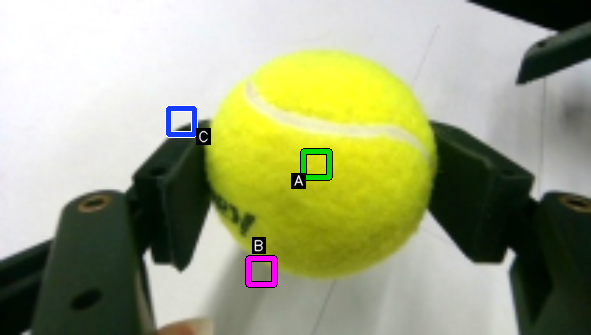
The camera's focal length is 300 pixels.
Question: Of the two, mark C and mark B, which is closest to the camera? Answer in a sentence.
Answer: Of mark C and mark B, the lower depth value goes to mark B.

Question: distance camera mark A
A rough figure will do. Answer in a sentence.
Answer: The camera depth at mark A is 7 cm.

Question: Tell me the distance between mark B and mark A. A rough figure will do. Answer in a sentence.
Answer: The actual distance between mark B and mark A is close to 8 cm.

